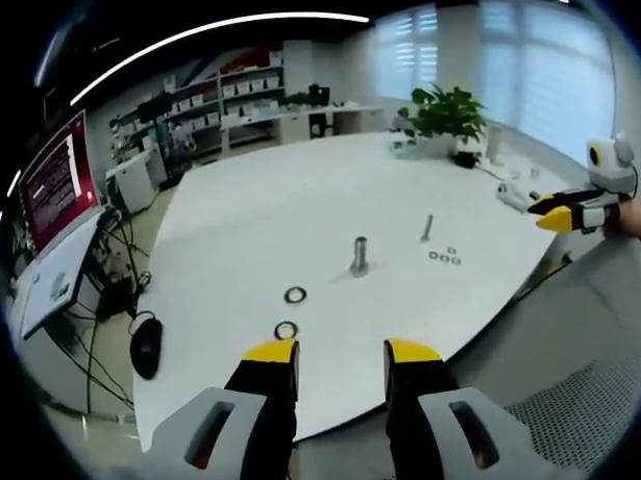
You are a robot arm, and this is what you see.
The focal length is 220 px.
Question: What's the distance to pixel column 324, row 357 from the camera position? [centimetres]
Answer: 26.1 centimetres

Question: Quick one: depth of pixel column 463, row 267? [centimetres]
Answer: 35.6 centimetres

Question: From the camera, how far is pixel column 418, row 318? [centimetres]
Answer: 29.1 centimetres

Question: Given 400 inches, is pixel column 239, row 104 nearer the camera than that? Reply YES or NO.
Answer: YES

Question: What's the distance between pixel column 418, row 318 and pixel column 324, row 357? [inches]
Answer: 5.9 inches

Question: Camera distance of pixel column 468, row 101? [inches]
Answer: 26.4 inches

